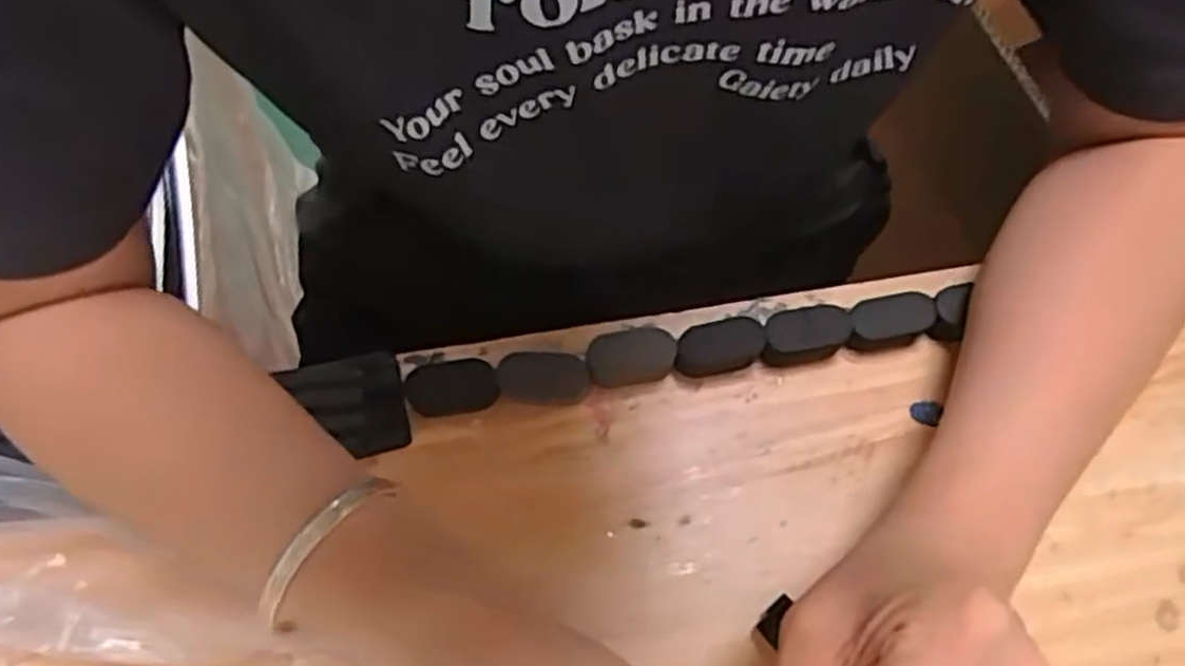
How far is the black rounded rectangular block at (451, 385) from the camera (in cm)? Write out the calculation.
Opposite edges: (405, 393), (498, 382)
Real span ≈ 3.9 cm
Span in the image = √((498 - 405)² + (393 - 382)²) = 94 px
Focal length ≈ 840 px
Distance from the camera = focal length × real span / span in the image = 840 × 3.9 / 94 = 34.9 cm
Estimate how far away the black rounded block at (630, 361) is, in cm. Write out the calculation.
Opposite edges: (585, 363), (676, 350)
Real span ≈ 3.9 cm
Span in the image = √((676 - 585)² + (363 - 350)²) = 92 px
Distance from the camera = focal length × real span / span in the image = 840 × 3.9 / 92 = 35.6 cm
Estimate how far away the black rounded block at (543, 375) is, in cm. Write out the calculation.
Opposite edges: (496, 377), (589, 377)
Real span ≈ 3.9 cm
Span in the image = 589 - 496 = 93 px
Distance from the camera = focal length × real span / span in the image = 840 × 3.9 / 93 = 35.2 cm
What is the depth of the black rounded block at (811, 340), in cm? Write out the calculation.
Opposite edges: (763, 344), (851, 329)
Real span ≈ 3.8 cm
Span in the image = √((851 - 763)² + (344 - 329)²) = 89 px
Distance from the camera = focal length × real span / span in the image = 840 × 3.8 / 89 = 35.9 cm
